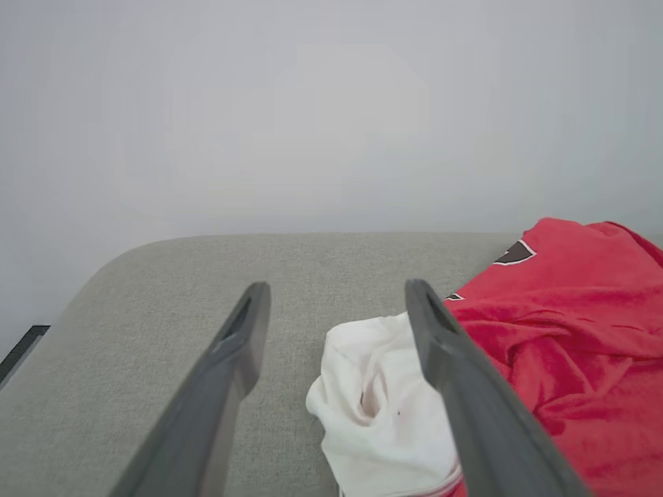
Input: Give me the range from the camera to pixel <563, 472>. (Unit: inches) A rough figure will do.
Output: 2 inches
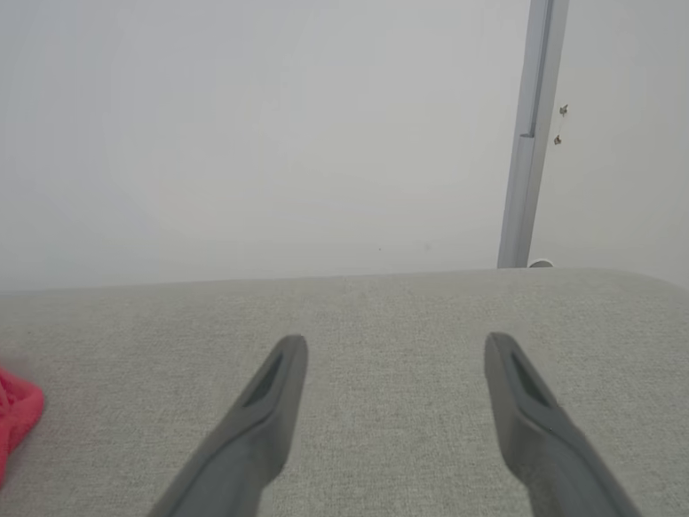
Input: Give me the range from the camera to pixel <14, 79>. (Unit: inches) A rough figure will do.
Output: 19 inches
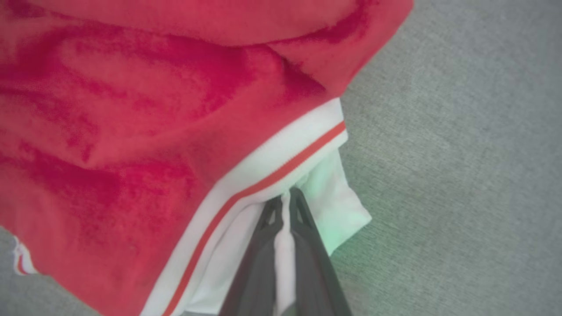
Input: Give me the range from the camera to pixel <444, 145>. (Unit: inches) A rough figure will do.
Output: 4 inches
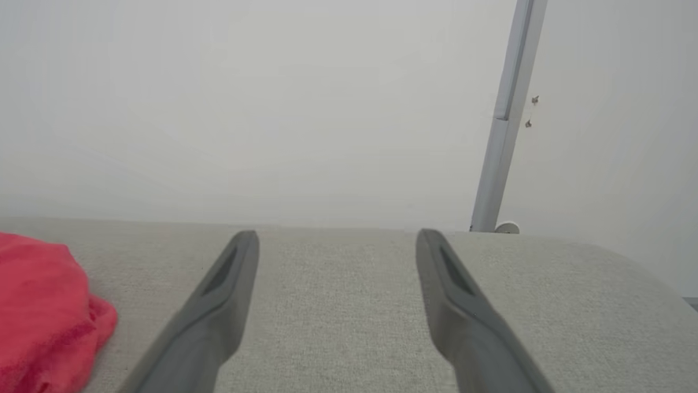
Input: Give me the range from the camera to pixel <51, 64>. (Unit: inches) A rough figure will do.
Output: 20 inches
